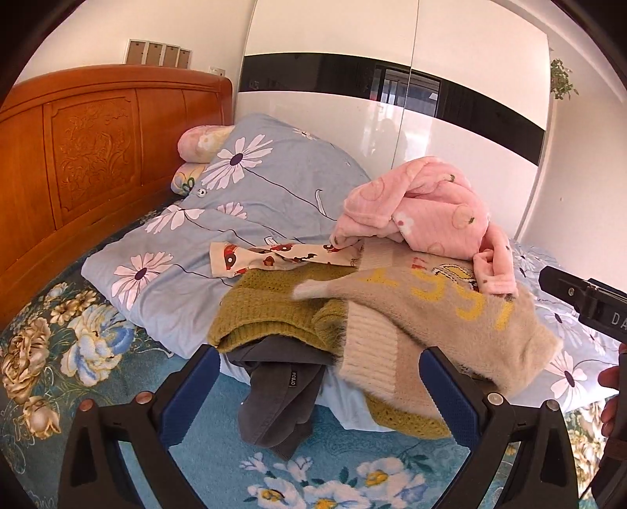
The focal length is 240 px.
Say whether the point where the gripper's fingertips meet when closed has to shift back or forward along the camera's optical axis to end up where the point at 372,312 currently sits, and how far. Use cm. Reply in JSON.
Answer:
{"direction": "forward", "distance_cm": 10.2}

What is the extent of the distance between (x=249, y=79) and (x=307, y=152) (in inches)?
41.25

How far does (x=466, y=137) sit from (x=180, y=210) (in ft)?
4.972

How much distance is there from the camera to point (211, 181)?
2.133 ft

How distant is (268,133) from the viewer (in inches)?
27.37

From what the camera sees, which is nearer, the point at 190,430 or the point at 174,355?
the point at 190,430

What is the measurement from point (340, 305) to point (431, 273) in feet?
0.444

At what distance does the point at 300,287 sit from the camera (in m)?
0.290

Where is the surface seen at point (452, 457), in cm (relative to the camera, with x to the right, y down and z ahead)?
(19.4, 26.0, 23.2)

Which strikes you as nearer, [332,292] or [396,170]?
[332,292]

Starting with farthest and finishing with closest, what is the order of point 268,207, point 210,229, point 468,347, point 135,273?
1. point 268,207
2. point 210,229
3. point 135,273
4. point 468,347

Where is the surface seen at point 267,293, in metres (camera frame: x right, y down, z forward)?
(-0.068, 0.023, 0.323)

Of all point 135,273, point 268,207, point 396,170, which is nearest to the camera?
point 396,170

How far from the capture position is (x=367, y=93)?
43.24 inches

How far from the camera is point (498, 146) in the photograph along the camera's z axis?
1.029 metres

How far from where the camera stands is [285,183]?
2.171 ft

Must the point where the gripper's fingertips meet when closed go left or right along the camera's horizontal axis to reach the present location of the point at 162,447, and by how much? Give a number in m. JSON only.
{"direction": "left", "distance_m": 0.042}

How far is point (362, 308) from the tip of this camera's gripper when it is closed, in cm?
11.2

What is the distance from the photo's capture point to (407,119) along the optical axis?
43.69 inches

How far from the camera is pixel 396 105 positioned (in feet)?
3.555

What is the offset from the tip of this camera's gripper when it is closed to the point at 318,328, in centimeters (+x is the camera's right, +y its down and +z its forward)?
(0.1, 2.2, 12.5)

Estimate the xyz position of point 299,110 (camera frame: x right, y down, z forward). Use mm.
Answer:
(-108, -1002, 1209)

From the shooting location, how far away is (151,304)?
328 millimetres

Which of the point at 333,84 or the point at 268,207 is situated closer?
the point at 268,207

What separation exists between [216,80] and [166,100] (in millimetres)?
401

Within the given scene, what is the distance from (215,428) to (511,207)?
6.035ft

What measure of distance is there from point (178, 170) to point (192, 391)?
102.4cm
